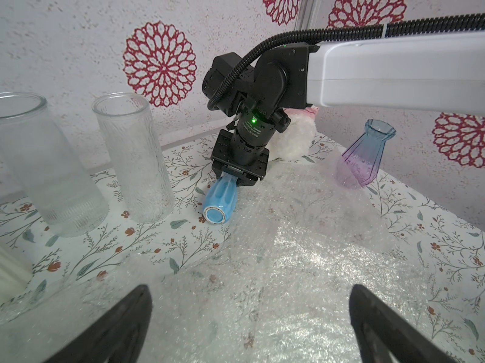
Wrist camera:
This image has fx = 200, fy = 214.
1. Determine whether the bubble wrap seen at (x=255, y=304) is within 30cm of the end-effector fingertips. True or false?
true
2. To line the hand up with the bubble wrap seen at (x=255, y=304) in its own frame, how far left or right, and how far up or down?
right: 0.4cm, then down: 20.2cm
